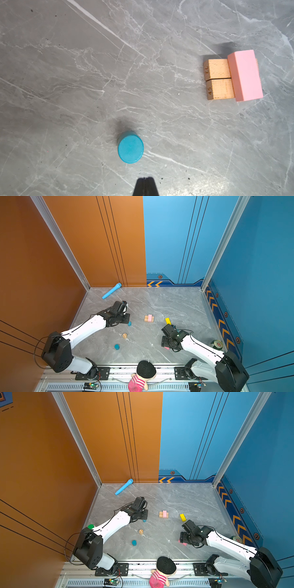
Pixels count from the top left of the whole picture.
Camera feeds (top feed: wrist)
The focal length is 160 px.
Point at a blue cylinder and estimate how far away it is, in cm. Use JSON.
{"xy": [130, 147], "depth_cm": 17.2}
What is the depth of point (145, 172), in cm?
20.1
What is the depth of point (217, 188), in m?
0.214
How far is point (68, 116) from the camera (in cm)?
19.4
